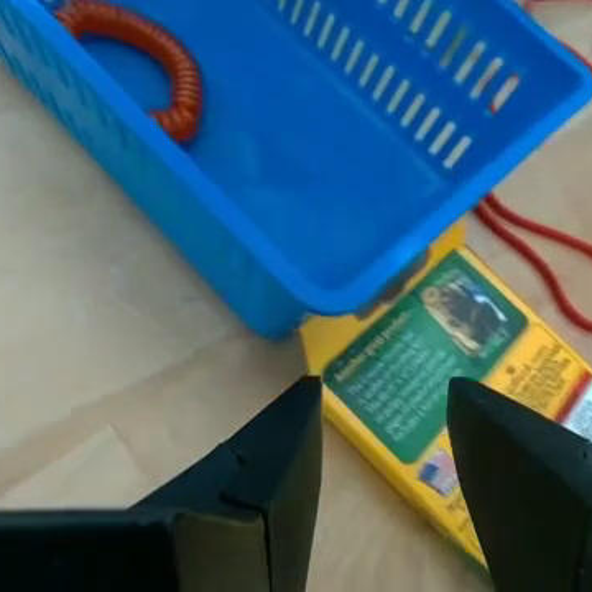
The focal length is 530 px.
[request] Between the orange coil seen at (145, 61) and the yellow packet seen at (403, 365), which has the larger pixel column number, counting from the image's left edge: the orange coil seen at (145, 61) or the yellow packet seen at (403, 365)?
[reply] the yellow packet
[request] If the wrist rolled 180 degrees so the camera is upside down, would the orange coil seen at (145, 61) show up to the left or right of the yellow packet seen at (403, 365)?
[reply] right
